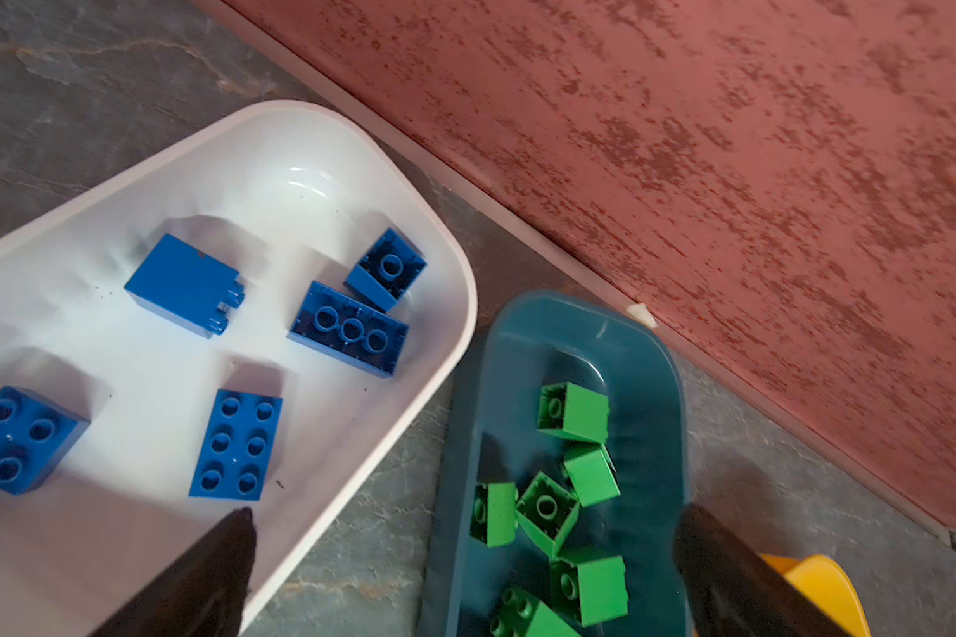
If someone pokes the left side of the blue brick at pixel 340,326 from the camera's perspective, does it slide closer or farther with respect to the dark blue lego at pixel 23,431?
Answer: Farther.
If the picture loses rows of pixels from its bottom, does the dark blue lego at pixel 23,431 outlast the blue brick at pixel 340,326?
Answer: No.
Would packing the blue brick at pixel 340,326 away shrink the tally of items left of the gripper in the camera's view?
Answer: Yes.
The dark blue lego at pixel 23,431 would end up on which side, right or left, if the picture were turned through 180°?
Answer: Right.
